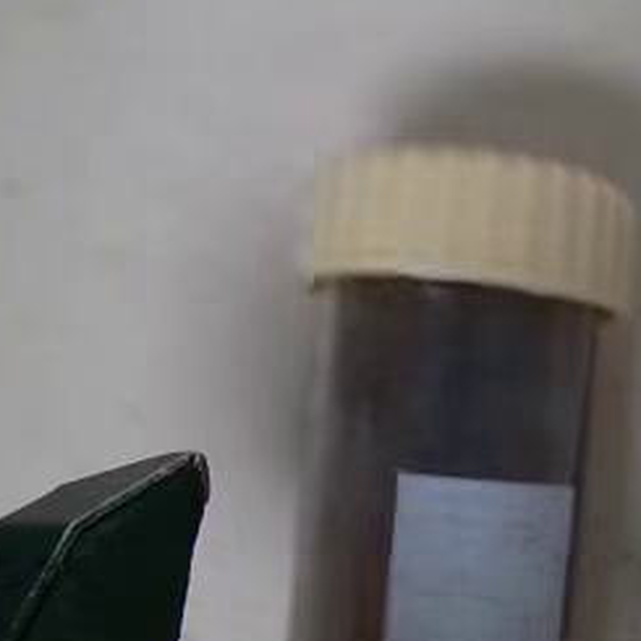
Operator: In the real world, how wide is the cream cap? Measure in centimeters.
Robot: roughly 1.3 cm
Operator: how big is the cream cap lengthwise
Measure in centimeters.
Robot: roughly 3.4 cm
